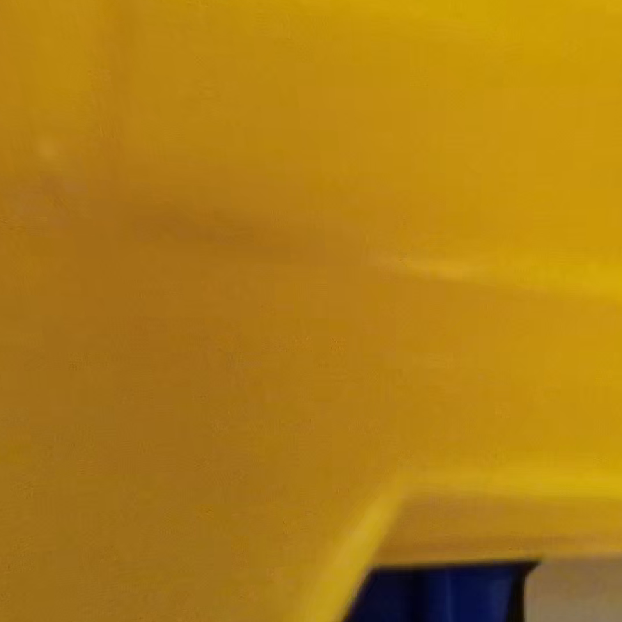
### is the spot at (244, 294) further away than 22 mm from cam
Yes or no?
Yes.

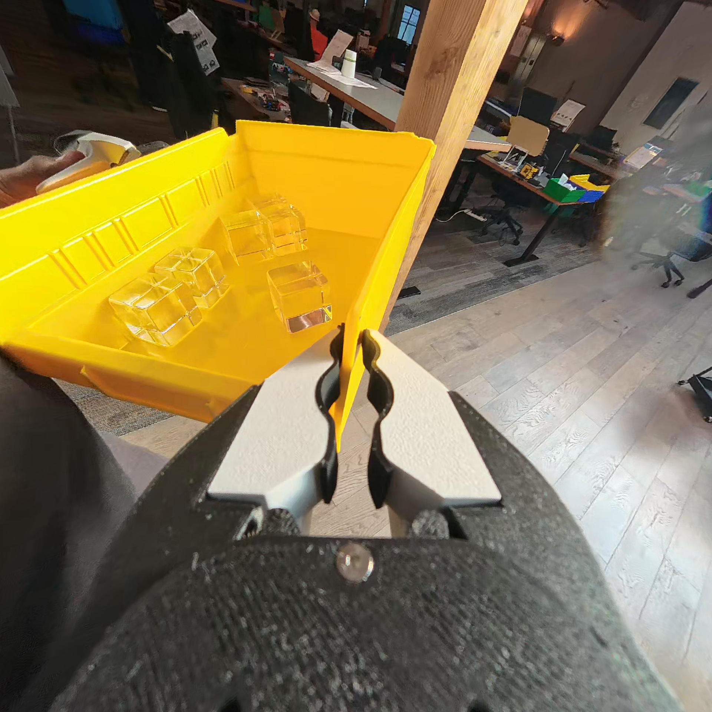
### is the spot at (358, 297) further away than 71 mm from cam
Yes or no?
Yes.

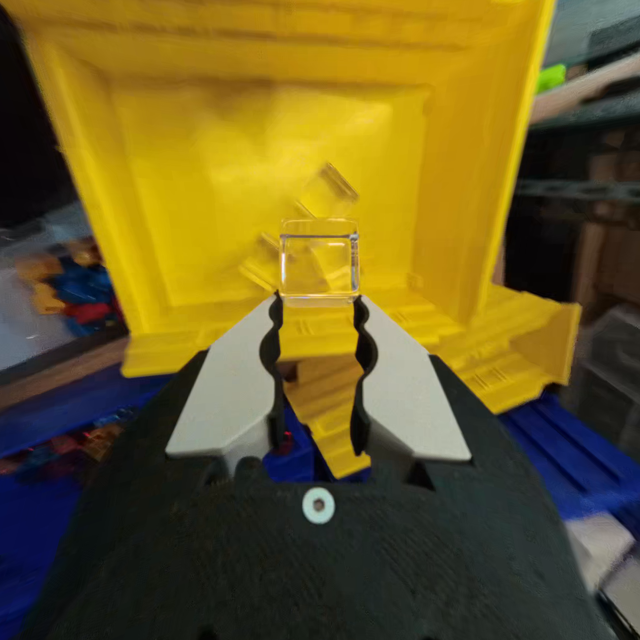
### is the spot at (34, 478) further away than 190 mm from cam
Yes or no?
Yes.

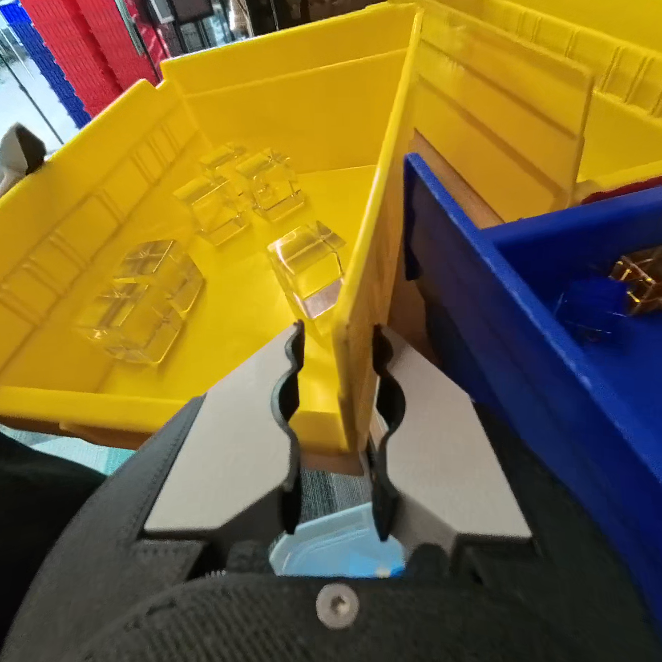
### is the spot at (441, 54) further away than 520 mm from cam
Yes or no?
No.

